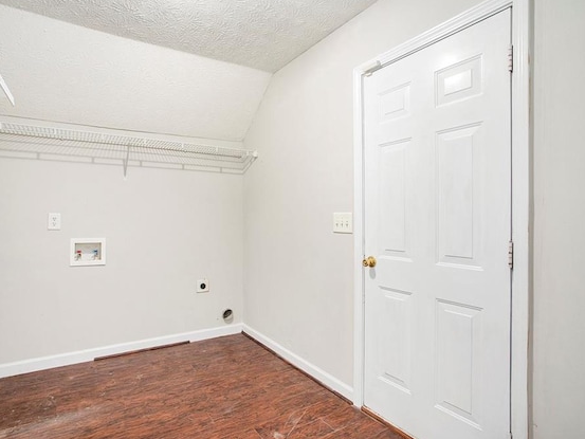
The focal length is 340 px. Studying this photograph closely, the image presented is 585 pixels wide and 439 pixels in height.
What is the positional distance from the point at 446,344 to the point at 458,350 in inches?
2.2

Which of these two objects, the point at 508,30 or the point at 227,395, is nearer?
the point at 508,30

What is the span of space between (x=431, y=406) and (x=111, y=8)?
8.90ft

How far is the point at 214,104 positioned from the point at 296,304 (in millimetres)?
1816

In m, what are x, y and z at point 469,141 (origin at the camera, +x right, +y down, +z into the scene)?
(0.76, -0.34, 1.49)

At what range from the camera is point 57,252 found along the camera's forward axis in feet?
8.34

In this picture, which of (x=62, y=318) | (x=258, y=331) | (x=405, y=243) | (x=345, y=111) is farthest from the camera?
(x=258, y=331)

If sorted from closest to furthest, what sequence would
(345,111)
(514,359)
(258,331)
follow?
(514,359)
(345,111)
(258,331)

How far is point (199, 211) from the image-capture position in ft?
10.3

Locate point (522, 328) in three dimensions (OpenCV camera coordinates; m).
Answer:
(0.87, 0.41, 1.33)

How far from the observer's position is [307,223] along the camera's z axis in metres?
2.47

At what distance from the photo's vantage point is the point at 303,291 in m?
2.52

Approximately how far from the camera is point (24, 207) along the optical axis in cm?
243

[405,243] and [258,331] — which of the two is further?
[258,331]

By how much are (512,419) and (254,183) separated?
96.8 inches

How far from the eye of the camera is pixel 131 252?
2.83m

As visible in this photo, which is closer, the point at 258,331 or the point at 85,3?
the point at 85,3

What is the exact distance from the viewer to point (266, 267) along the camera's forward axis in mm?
3001

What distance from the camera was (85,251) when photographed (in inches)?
105

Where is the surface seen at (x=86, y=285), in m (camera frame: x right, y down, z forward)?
(-1.63, 0.52, 2.65)

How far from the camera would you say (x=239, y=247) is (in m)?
3.38

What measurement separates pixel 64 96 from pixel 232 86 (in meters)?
1.25

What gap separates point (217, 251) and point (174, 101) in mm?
1386
